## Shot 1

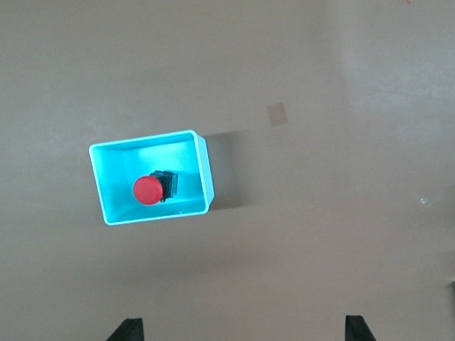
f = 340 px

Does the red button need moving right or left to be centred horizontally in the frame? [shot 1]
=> right
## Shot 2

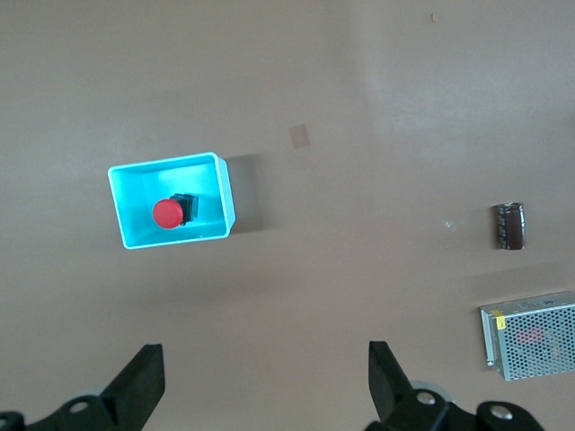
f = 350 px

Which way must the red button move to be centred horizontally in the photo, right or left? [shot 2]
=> right
